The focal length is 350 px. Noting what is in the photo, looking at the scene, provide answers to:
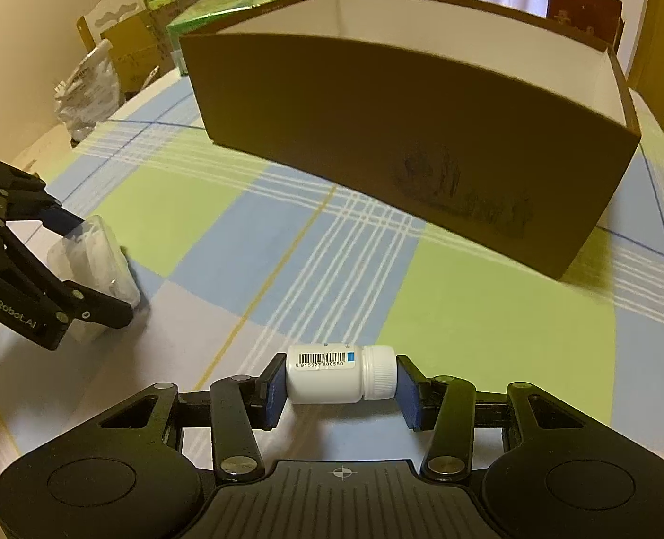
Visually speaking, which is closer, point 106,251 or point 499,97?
point 499,97

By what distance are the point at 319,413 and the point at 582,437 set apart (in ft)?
0.43

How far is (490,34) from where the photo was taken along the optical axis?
0.29m

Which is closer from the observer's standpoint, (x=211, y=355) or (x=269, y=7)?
(x=211, y=355)

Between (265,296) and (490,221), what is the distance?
145 mm

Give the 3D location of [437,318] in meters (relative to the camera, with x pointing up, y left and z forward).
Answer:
(-0.028, -0.059, 0.191)

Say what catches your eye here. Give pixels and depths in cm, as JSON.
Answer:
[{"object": "brown cardboard box", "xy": [413, 150], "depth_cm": 19.9}, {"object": "small white pill bottle", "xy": [338, 375], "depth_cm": 12.8}]

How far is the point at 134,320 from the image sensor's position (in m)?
0.21

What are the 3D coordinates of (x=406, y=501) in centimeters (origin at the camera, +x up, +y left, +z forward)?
(-3.8, -1.2, 4.7)

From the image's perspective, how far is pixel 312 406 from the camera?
0.17 m

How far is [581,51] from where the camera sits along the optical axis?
0.773 feet

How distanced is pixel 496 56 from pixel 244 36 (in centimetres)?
27.0

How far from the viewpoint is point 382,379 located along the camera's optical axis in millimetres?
128

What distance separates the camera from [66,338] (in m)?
0.20

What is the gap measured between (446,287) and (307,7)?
0.35m

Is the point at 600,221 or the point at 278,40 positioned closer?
the point at 278,40

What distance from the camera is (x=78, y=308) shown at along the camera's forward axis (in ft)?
0.47

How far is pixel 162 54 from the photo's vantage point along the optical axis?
2.957 feet
